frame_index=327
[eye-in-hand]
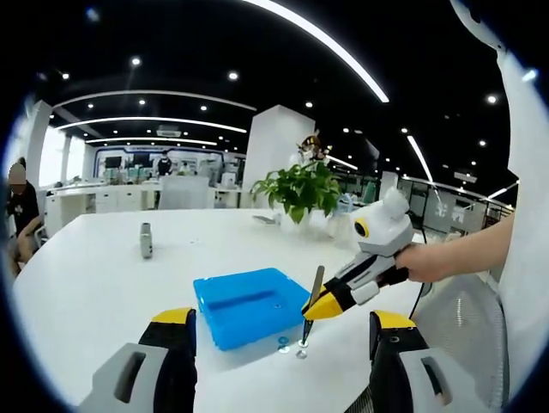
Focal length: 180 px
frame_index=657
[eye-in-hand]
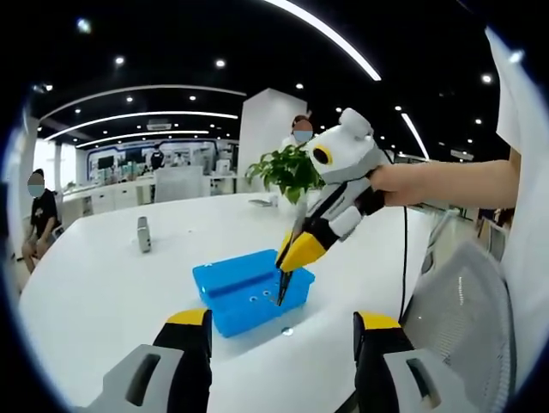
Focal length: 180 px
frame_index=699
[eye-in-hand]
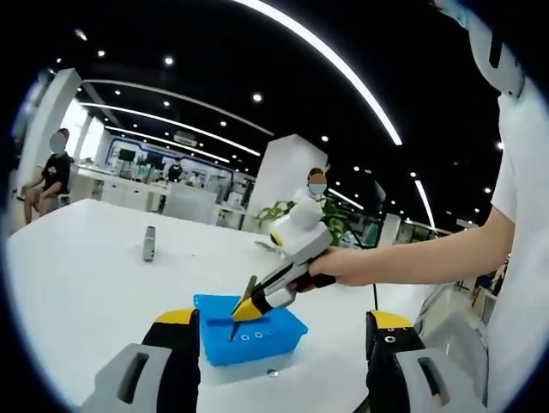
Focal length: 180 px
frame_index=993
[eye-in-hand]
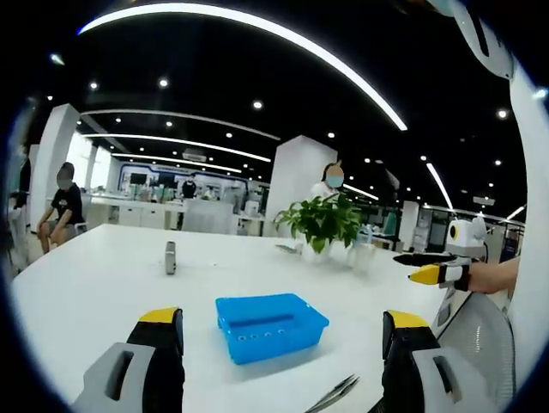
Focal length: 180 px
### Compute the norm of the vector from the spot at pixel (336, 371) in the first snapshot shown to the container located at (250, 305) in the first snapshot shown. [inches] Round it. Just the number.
7

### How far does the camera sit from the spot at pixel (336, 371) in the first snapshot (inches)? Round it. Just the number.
7

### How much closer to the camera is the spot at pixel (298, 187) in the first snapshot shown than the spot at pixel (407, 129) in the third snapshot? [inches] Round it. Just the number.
41

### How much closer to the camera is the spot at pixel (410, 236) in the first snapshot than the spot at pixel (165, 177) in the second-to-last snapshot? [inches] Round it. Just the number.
149

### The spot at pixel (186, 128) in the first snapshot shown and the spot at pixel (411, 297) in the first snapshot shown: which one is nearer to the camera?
spot at pixel (411, 297) in the first snapshot shown

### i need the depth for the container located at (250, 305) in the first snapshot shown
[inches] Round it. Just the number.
12

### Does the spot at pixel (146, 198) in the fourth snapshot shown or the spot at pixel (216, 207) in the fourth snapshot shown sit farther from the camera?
spot at pixel (146, 198) in the fourth snapshot shown

